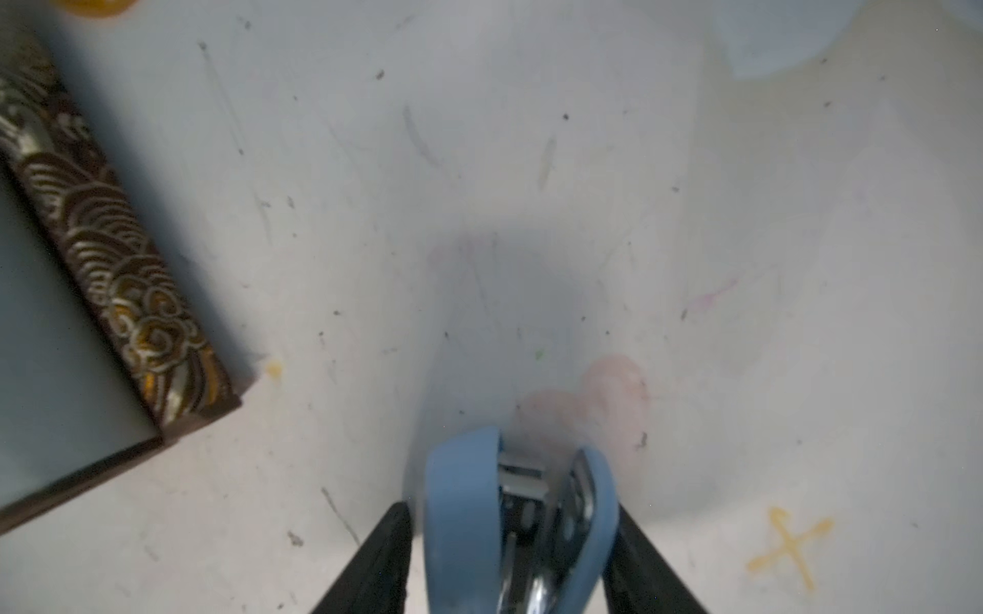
| the blue stapler located at [462, 521] distance (gripper tips) | 26mm. |
